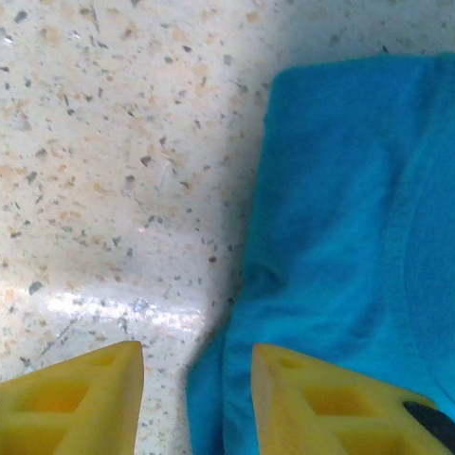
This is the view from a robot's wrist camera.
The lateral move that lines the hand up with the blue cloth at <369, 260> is 51 mm right.
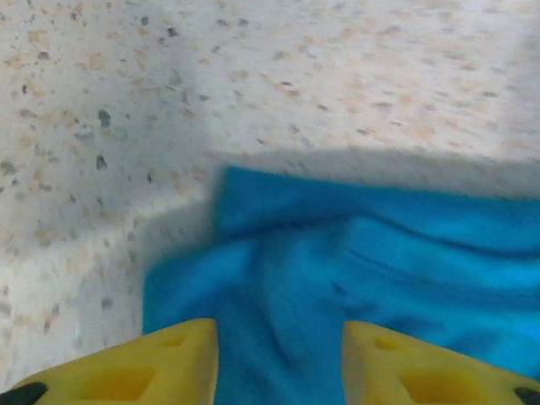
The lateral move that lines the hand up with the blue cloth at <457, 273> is 55 mm right.
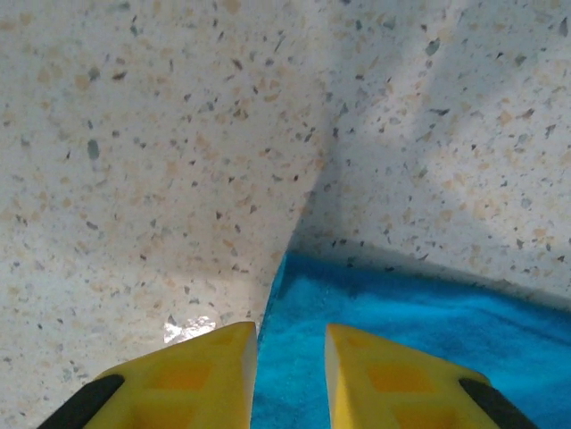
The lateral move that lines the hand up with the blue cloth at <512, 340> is 71 mm right.
